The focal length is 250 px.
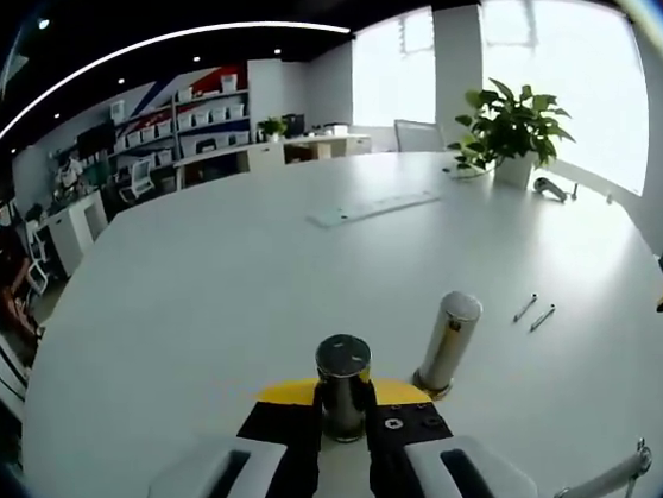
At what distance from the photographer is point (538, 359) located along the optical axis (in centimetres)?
12.6

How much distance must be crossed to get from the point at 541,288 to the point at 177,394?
1.116ft

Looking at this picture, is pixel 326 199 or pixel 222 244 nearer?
pixel 222 244

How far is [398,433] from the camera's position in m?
0.060

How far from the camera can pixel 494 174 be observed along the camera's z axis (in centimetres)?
69.8

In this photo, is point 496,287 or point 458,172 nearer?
point 496,287

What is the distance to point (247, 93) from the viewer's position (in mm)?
4069

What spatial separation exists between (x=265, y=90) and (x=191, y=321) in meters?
5.376

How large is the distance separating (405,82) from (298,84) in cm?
276.5

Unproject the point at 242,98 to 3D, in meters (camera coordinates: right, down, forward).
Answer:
(-1.753, -3.013, 4.127)

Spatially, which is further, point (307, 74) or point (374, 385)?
point (307, 74)

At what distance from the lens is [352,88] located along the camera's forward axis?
11.969 ft

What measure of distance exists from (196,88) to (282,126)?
9.442 feet

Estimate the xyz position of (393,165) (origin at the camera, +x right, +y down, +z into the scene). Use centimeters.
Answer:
(20.4, -27.9, 78.9)

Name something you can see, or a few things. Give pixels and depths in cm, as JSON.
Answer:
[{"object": "potted plant", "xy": [512, 126], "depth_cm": 55.0}]

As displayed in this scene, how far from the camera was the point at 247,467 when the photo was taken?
0.042 m

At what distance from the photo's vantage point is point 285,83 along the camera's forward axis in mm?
4411

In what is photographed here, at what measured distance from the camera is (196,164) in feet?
13.030
